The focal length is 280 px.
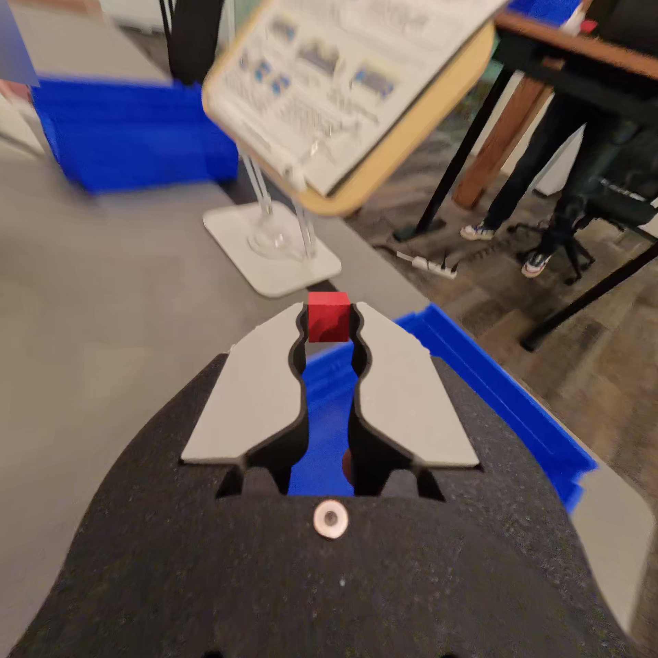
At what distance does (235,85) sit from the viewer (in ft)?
1.217

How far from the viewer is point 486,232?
7.032 feet

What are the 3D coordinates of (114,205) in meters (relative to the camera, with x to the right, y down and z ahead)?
(-0.360, -0.208, 0.464)

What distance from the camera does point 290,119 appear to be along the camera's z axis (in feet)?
1.064

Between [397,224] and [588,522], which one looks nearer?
[588,522]

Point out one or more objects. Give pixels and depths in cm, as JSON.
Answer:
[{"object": "power strip", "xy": [427, 265], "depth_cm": 173.5}, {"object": "glossy blue plastic bin", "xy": [498, 391], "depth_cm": 29.4}, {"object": "wood-patterned floor", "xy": [480, 292], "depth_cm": 177.4}, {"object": "rounded white base plate", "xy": [270, 256], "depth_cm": 46.2}, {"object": "small red cube", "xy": [327, 317], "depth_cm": 13.2}, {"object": "tilted wooden board", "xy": [409, 142], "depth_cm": 26.5}]

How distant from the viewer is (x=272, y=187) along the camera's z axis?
61.0cm

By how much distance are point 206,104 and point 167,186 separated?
214mm

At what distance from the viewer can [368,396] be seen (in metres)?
0.078

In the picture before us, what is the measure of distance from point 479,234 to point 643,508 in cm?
219.5

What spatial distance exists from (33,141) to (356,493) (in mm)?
433

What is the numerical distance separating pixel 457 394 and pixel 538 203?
151.78 inches

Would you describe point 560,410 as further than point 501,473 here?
Yes

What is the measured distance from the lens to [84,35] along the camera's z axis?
41.72 inches

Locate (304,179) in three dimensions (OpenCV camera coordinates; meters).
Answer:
(-0.027, -0.162, 0.299)

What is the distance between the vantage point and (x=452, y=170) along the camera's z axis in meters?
1.693

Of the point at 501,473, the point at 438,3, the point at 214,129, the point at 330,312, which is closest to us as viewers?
the point at 501,473

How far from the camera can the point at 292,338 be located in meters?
0.100
